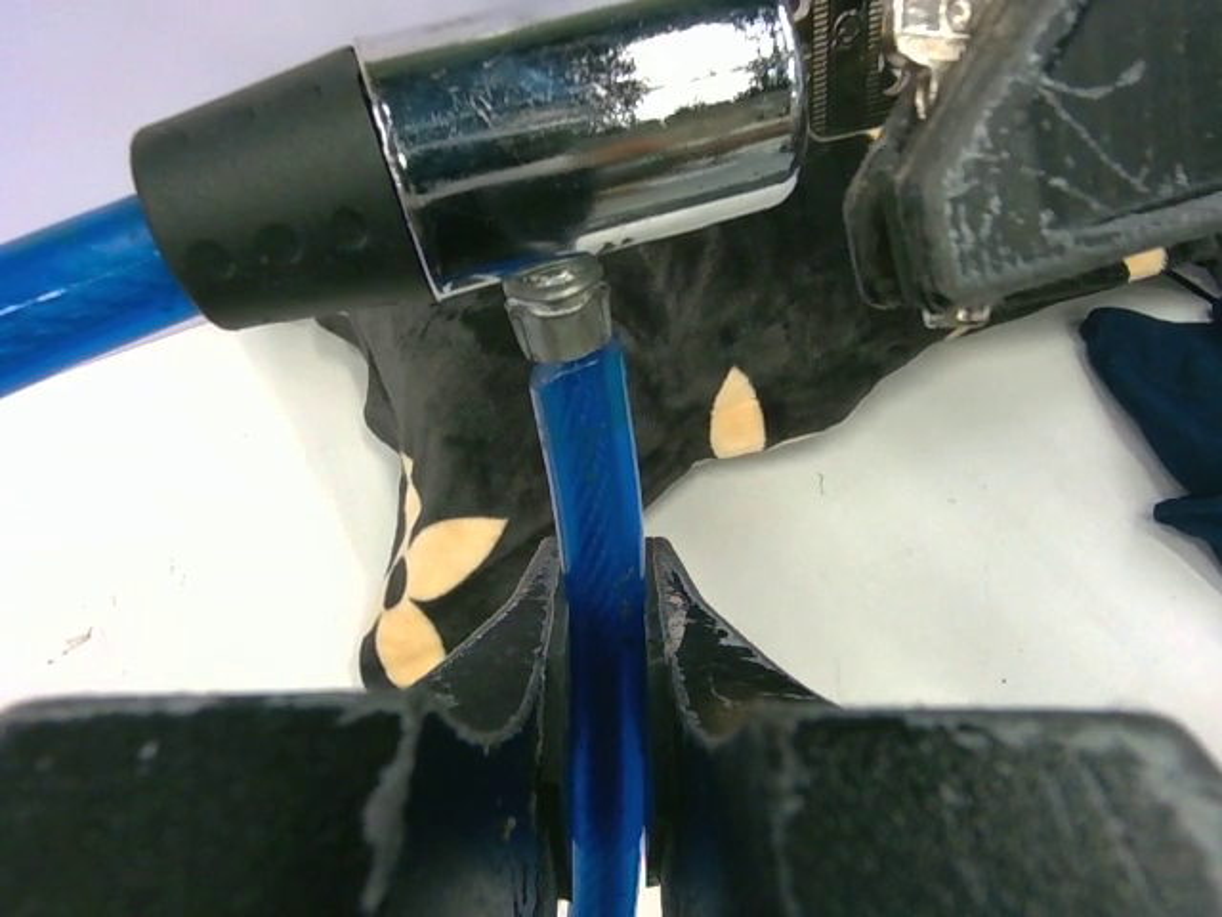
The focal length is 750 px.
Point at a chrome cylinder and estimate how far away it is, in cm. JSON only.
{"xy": [631, 123], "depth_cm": 6.6}
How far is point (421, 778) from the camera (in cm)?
3.8
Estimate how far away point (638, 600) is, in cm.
10.6
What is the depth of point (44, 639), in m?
0.462
